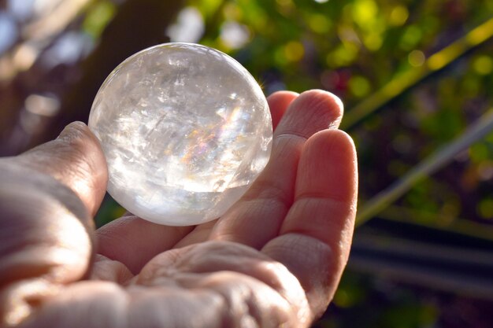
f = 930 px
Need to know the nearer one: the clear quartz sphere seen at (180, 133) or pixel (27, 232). Pixel (27, 232).
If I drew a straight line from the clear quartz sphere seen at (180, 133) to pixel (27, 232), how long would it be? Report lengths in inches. 2.4 inches.
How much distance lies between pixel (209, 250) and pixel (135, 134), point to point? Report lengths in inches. 1.8 inches.
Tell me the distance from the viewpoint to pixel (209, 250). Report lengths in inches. 10.1 inches.
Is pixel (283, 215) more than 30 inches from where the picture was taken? No.
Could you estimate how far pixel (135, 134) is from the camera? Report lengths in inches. 11.0 inches.
